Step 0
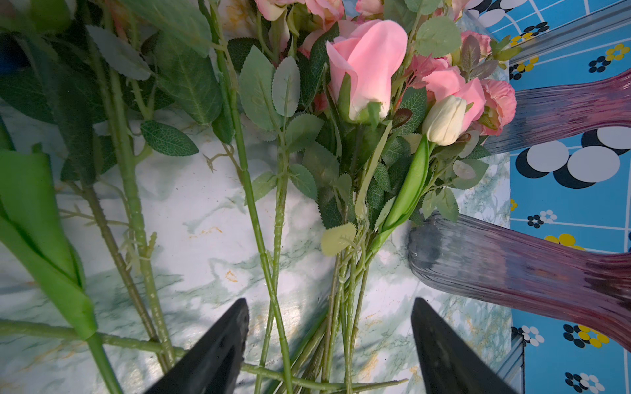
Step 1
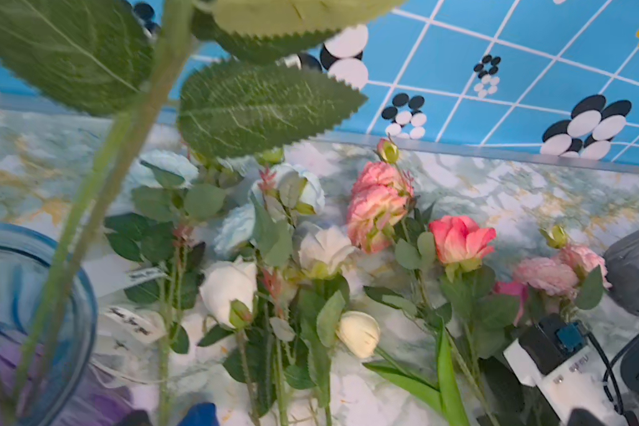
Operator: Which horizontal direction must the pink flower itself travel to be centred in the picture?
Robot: Left.
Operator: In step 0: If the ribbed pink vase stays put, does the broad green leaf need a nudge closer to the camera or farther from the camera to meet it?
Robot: Farther.
